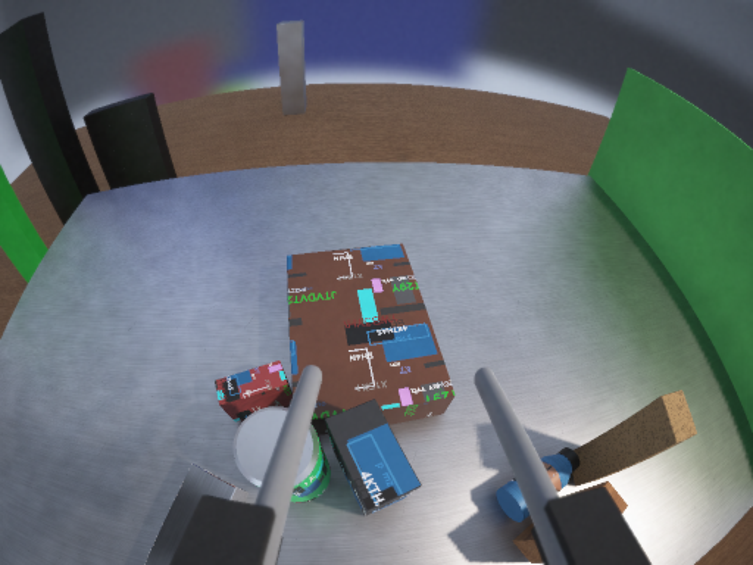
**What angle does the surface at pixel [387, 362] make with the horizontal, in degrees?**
0 deg.

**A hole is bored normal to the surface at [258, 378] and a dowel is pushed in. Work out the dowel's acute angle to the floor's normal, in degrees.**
0 deg.

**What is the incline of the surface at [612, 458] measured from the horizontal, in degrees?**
90 deg.

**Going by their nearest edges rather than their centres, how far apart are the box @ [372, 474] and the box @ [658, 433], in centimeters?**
20 cm.

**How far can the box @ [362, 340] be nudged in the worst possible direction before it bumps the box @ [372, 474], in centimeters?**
1 cm.

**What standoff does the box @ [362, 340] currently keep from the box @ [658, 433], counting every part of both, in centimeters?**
17 cm.

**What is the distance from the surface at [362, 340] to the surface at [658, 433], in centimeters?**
31 cm.

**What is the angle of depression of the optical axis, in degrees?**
49 deg.

